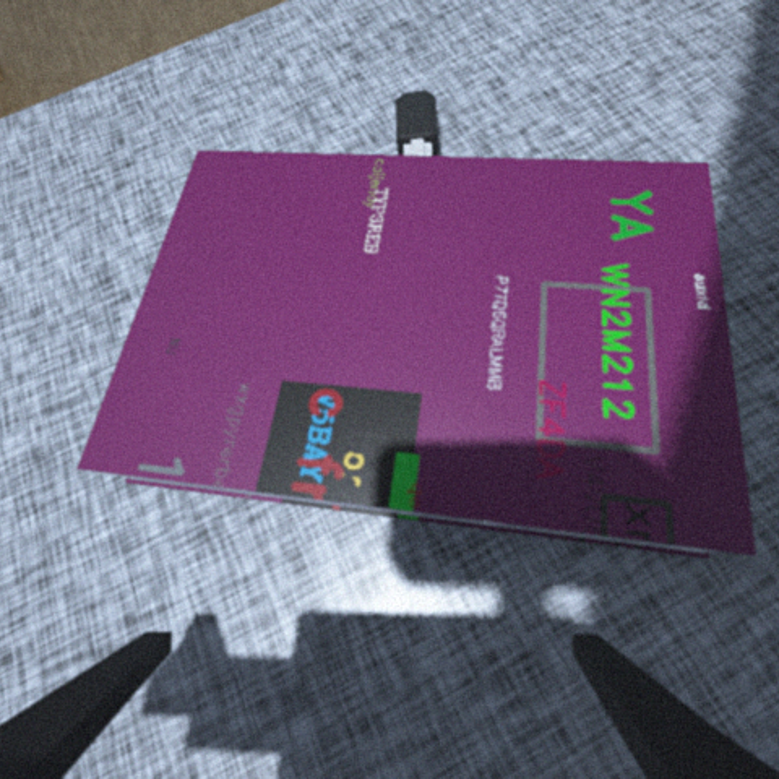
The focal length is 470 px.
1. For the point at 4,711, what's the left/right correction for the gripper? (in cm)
Looks like 11.5 cm left.
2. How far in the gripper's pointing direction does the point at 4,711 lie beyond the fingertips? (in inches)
Looks like 0.6 in.
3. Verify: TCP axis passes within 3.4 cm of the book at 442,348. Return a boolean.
False
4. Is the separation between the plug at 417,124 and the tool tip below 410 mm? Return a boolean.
True
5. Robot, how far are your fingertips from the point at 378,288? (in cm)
About 10.8 cm straight-line.
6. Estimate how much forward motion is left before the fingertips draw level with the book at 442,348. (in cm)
That'd be 2.3 cm.
